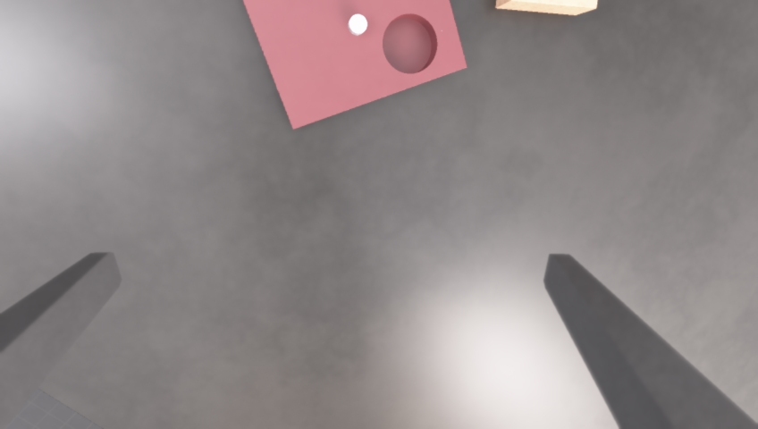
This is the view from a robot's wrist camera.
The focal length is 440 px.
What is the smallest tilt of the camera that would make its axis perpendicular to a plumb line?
roughly 73°
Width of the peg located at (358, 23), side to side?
roughly 1.3 cm
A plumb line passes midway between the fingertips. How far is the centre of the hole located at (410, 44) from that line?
roughly 11.6 cm
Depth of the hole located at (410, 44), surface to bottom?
roughly 1.6 cm
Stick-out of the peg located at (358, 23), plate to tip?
roughly 0.9 cm
